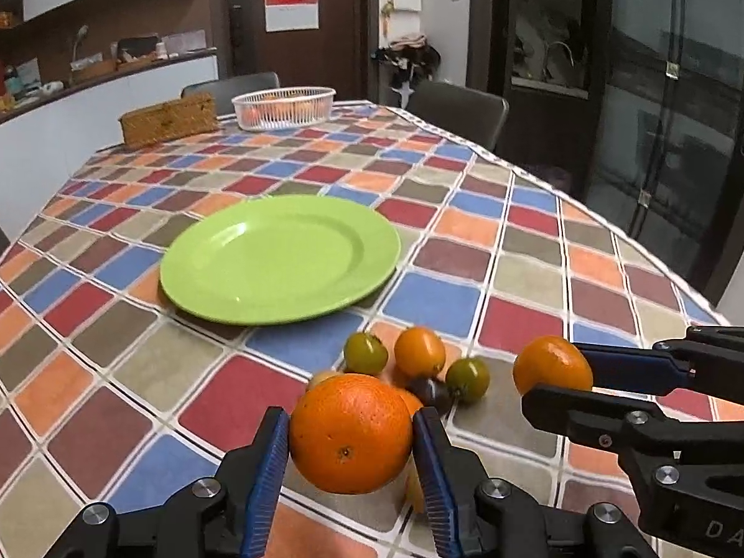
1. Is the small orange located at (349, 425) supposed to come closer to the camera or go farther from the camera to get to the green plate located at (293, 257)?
Farther.
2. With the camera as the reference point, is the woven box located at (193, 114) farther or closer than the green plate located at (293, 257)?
Farther.
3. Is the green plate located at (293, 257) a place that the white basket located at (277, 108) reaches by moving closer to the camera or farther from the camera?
Closer.
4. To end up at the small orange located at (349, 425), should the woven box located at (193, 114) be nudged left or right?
Right.
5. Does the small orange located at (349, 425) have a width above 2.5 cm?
Yes.
